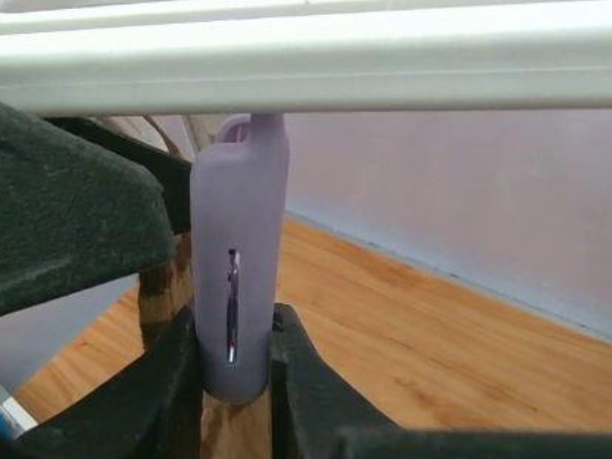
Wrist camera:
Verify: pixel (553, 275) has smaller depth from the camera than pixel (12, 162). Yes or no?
no
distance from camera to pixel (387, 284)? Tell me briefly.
Somewhere near 0.686m.
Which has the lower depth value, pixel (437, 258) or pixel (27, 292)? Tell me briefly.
pixel (27, 292)
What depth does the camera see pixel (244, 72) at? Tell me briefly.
Around 0.088m.
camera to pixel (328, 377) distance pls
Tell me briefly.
Roughly 0.099m from the viewpoint.
